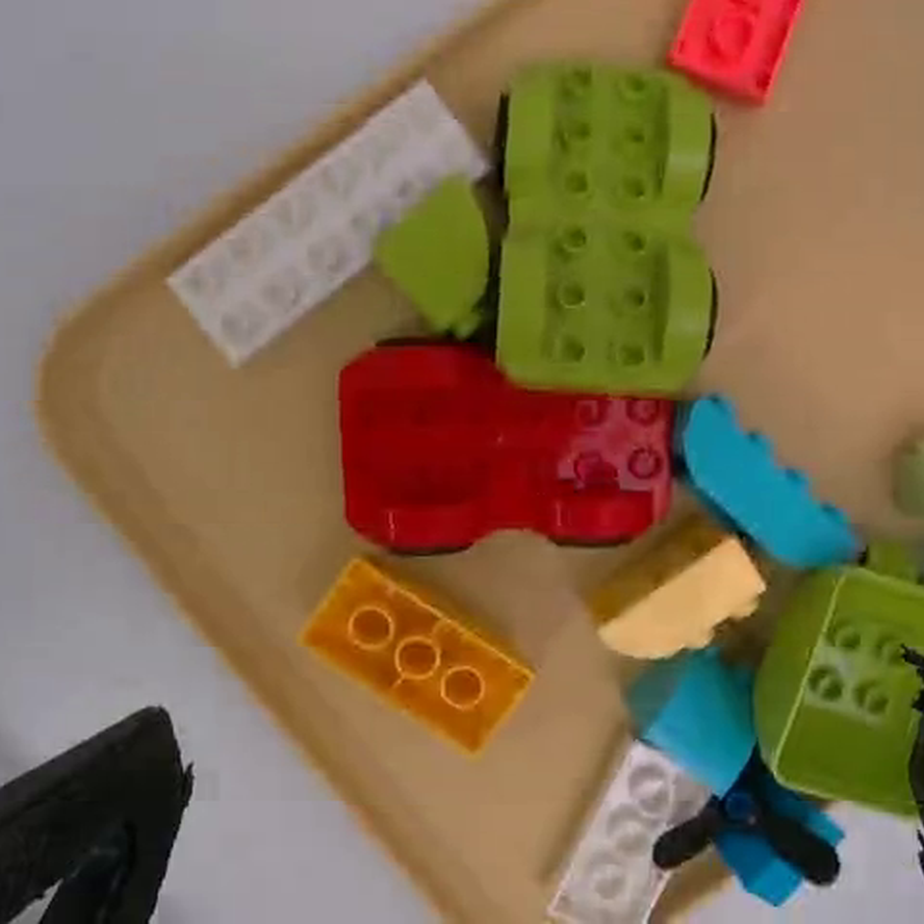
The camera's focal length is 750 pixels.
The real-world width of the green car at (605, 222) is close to 2 in.
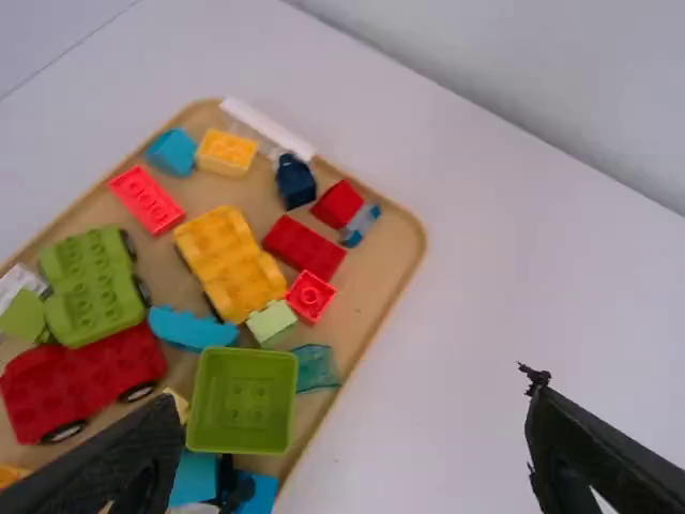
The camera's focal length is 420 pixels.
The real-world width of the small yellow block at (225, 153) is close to 2 in.
